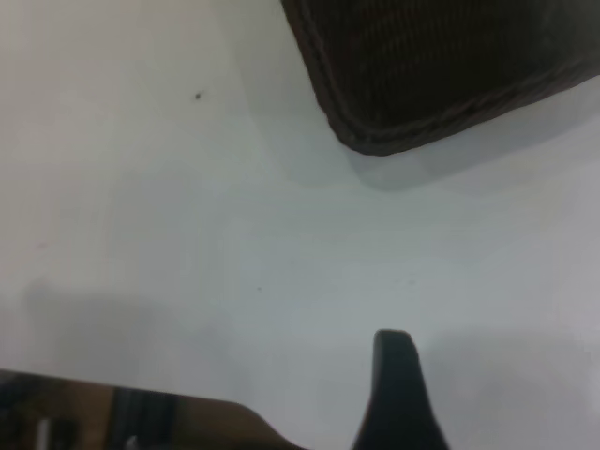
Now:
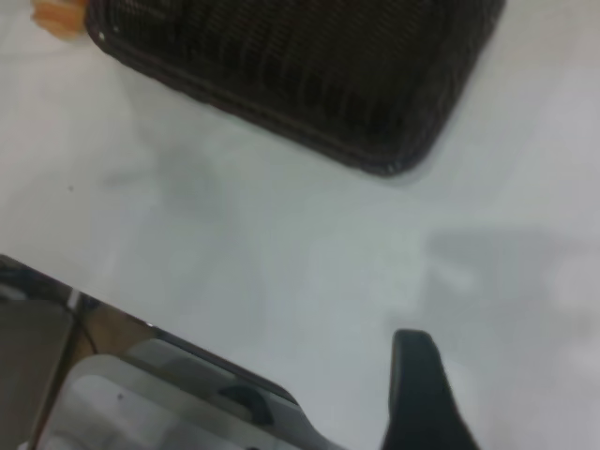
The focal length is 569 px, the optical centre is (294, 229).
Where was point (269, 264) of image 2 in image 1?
[182, 261]
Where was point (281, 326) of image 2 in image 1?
[212, 325]
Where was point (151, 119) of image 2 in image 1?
[22, 150]
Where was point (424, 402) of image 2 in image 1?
on the gripper
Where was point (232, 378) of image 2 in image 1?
out of view
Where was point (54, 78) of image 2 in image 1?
out of view
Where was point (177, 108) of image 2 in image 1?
[48, 130]
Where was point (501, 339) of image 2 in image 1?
[453, 260]
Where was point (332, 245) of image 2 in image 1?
[245, 218]
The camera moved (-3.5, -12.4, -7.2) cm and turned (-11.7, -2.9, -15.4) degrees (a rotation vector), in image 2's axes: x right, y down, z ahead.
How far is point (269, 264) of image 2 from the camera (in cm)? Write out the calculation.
In image 1: (182, 261)
Lens distortion: small
Corrected for the turn = (182, 261) rotated by (11.7, 2.9, 15.4) degrees = (221, 118)
Disparity in y = 118 - 264 = -146 px
Pixels from centre = 118 - 229 = -111 px
Depth = (focal length * move down - pixels from centre * move ahead) / disparity = (569 * (-12.4) - (-111) * (-7.2)) / (-146) = (-7055.6 - 799.2) / (-146) = -7854.8 / (-146) = 53.8 cm
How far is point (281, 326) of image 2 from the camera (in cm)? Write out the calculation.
In image 1: (212, 325)
Lens distortion: small
Corrected for the turn = (212, 325) rotated by (11.7, 2.9, 15.4) degrees = (235, 188)
Disparity in y = 188 - 326 = -138 px
Pixels from centre = 188 - 229 = -41 px
Depth = (focal length * move down - pixels from centre * move ahead) / disparity = (569 * (-12.4) - (-41) * (-7.2)) / (-138) = (-7055.6 - 295.2) / (-138) = -7350.8 / (-138) = 53.3 cm
